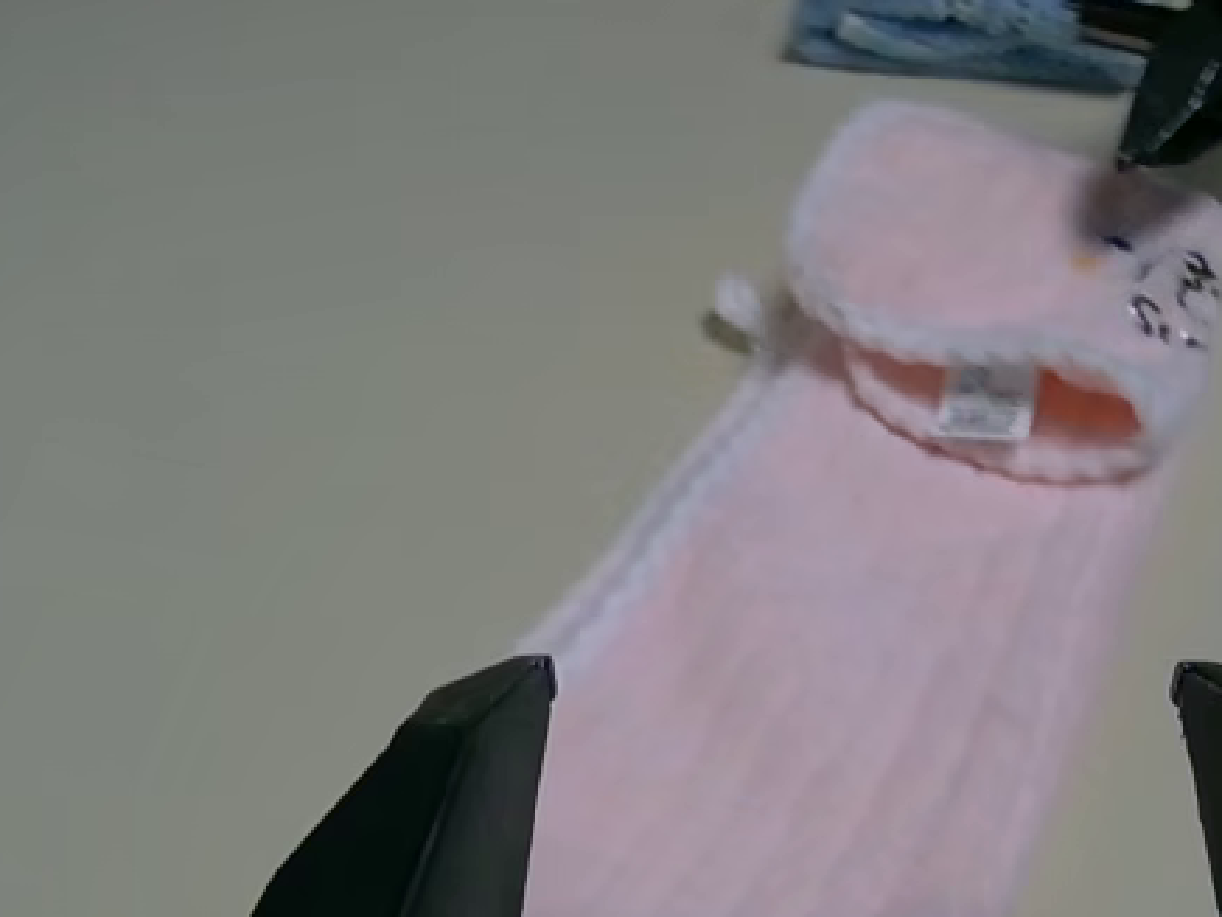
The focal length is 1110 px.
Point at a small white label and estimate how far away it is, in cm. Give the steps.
Location: (987, 402)
Opposite edges: (940, 403), (1035, 403)
Apparent span = 1035 - 940 = 95 px
Physical span ~ 2.6 cm
Depth = focal length * physical span / apparent span = 1110 * 2.6 / 95 = 30.4 cm
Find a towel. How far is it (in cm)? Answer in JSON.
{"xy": [999, 32], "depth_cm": 49.8}
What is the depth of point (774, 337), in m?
0.366
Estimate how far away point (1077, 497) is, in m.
0.296
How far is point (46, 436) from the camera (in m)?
0.343
